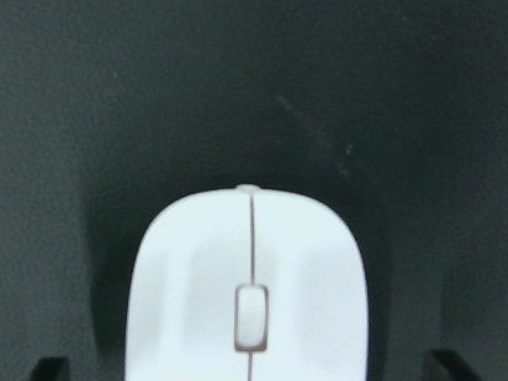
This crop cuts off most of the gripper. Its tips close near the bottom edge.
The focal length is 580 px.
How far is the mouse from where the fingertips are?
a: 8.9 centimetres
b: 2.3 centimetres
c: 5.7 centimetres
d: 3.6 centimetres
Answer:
d
